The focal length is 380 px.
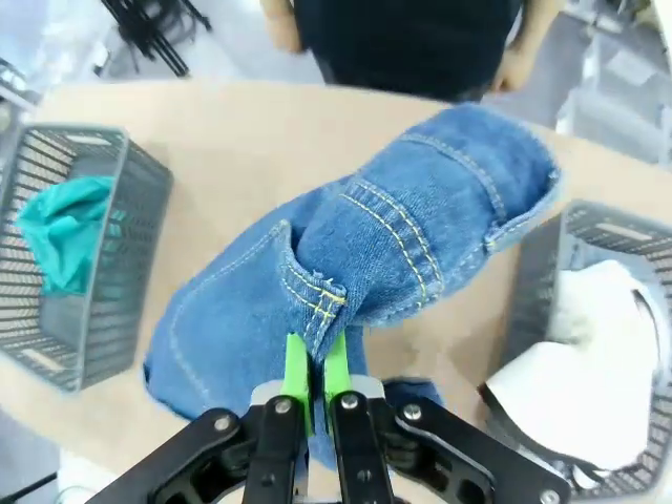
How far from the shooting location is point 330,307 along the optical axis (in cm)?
12.6

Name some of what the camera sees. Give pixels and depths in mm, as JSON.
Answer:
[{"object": "mid-blue denim shorts", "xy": [347, 285], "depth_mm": 136}]

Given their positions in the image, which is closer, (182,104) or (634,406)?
(634,406)

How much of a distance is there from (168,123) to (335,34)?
267 mm

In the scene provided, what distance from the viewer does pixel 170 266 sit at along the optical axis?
45.7 centimetres

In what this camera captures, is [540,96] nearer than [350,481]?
No

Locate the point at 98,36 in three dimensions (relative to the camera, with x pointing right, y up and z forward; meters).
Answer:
(-1.171, 1.114, 1.371)

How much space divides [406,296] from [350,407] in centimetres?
6.0

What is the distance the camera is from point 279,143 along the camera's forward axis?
455 millimetres

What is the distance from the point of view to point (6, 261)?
1.264 feet

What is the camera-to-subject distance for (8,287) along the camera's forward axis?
0.395 metres

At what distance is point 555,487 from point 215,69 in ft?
5.462

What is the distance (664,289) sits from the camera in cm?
35.0

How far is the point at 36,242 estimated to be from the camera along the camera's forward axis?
13.13 inches

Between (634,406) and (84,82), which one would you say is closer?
(634,406)

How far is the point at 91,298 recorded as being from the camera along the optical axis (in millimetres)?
336

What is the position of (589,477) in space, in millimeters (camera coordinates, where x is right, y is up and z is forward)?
(257, -217, 280)

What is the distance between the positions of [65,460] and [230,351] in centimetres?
78.0
